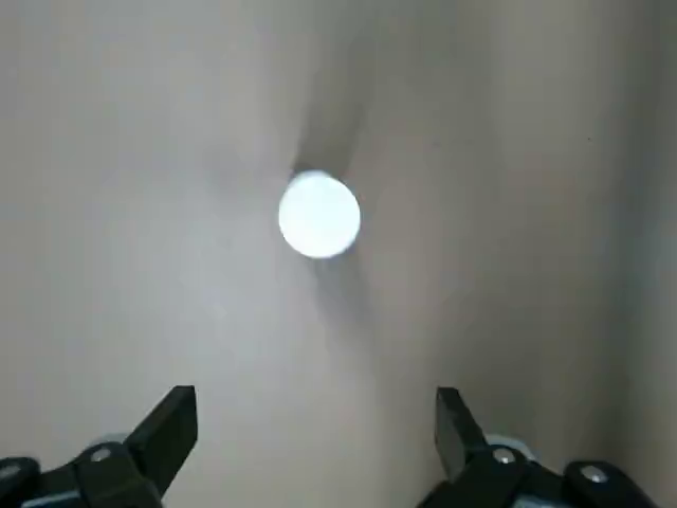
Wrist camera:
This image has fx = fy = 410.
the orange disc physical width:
Not found.
white disc (x, y):
<318, 215>
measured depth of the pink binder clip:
No pink binder clip in view.
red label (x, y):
Not in view.
